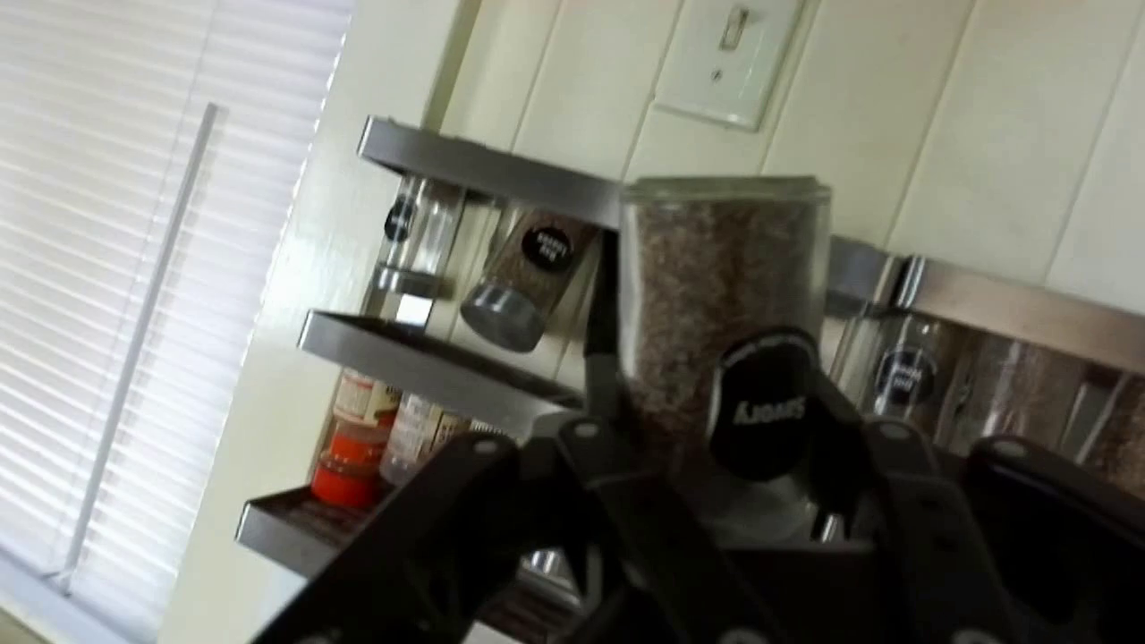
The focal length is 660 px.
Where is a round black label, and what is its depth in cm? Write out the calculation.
Pixel: (547, 247)
Opposite edges: (521, 249), (572, 249)
Span in the image = 572 − 521 = 51 px
Physical span ≈ 2.7 cm
Distance from the camera = focal length × physical span / span in the image = 660 × 2.7 / 51 = 34.9 cm
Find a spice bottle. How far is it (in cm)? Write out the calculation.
Pixel: (514, 296)
Opposite edges: (494, 343), (553, 213)
Span in the image = √((553 − 494)² + (343 − 213)²) = 143 px
Physical span ≈ 7.6 cm
Distance from the camera = focal length × physical span / span in the image = 660 × 7.6 / 143 = 35.1 cm
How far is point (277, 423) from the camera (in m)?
0.476
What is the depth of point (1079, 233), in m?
0.361
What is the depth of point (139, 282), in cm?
67.1
